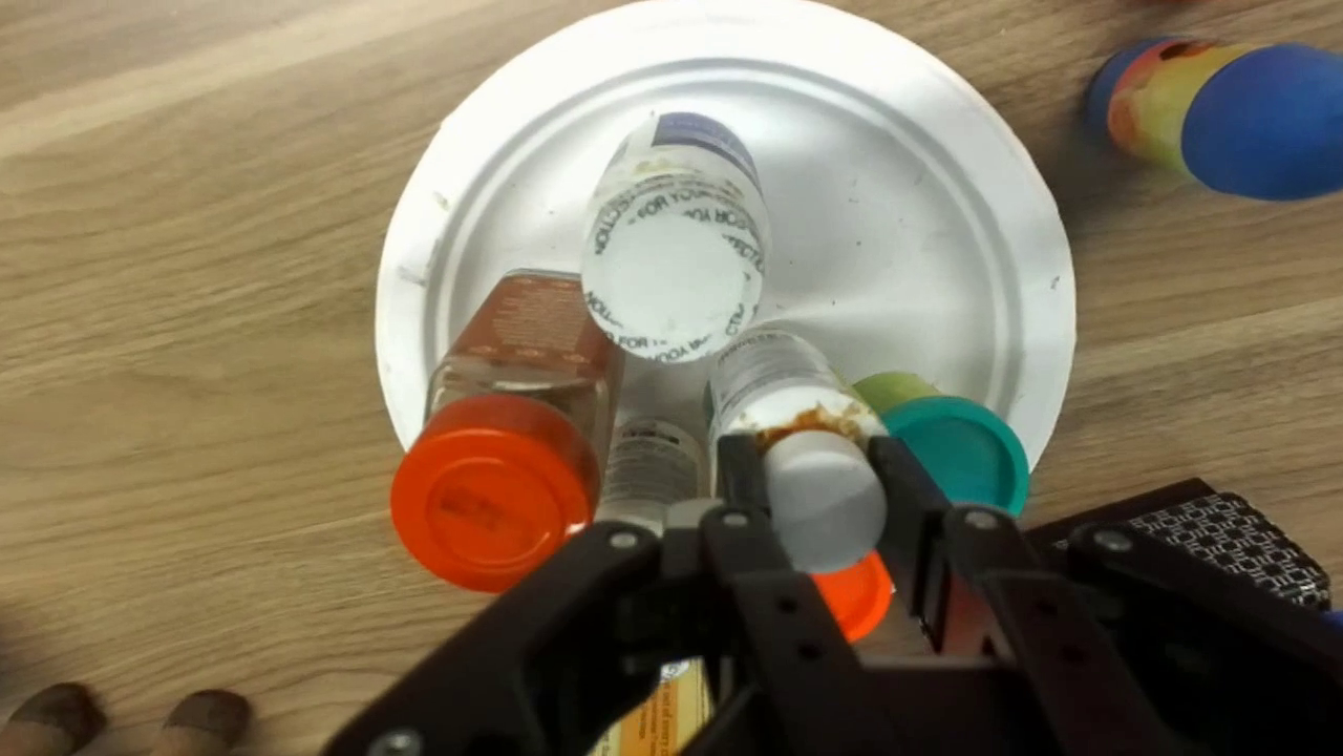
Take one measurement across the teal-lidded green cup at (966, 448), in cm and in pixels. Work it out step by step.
True size ≈ 5.5 cm
Endpoints: (899, 372), (1021, 510)
Apparent size = √((1021 − 899)² + (510 − 372)²) = 184 px
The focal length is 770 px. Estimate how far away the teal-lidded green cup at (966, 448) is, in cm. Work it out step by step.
Distance = focal length × true size ÷ apparent size = 770 × 5.5 ÷ 184 = 23.0 cm
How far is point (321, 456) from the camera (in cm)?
28.6
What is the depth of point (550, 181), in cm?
23.5
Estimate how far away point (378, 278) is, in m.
0.254
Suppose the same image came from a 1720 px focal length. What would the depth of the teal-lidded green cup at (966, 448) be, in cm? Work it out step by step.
Distance = focal length × true size ÷ apparent size = 1720 × 5.5 ÷ 184 = 51.4 cm
